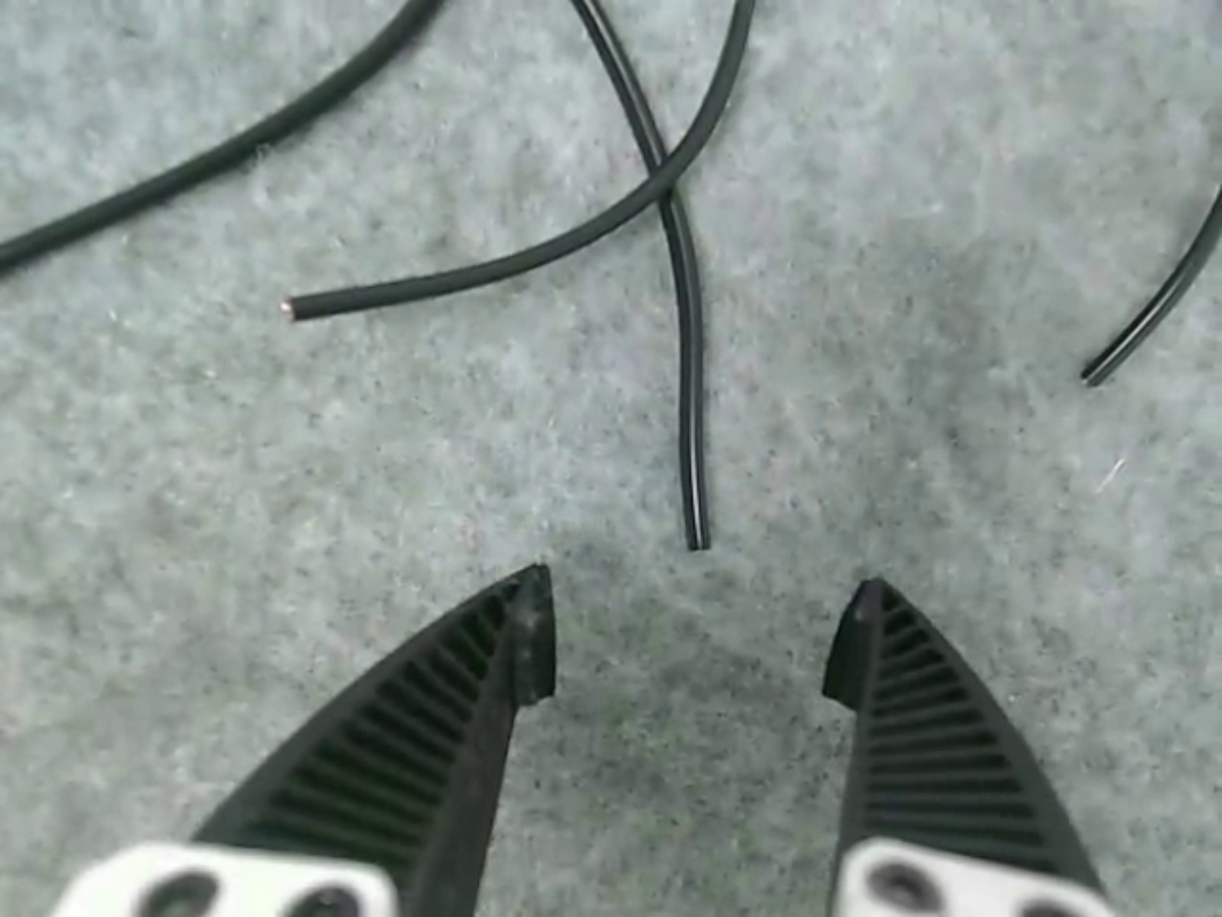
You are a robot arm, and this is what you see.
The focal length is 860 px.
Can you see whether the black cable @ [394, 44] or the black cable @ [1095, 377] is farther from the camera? It's the black cable @ [1095, 377].
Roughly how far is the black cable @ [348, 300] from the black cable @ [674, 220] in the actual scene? Looks like 5.5cm.
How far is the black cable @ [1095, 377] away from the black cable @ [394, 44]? 13.5cm
